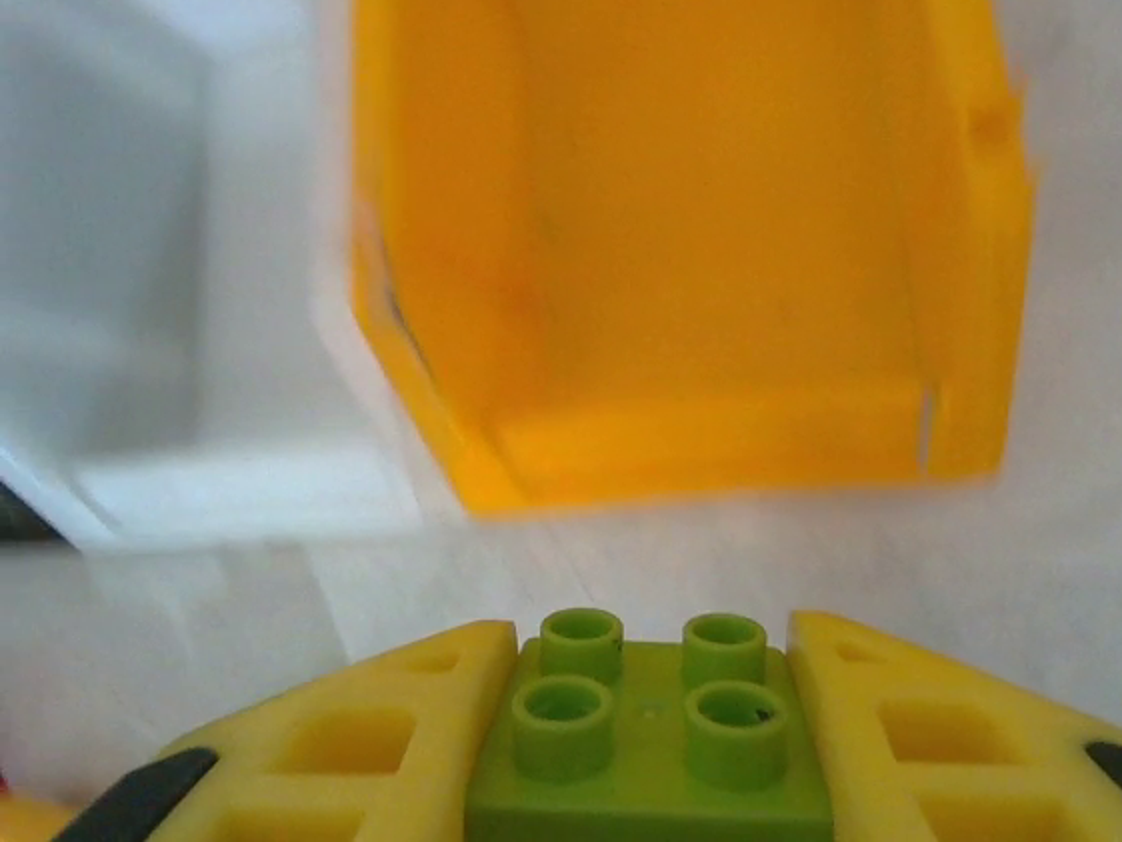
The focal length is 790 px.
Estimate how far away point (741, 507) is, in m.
0.205
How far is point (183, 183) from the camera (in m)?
0.258
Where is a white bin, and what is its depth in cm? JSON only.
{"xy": [191, 303], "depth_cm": 25.5}
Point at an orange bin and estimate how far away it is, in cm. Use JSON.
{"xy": [681, 447], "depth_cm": 17.0}
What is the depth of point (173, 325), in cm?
24.7
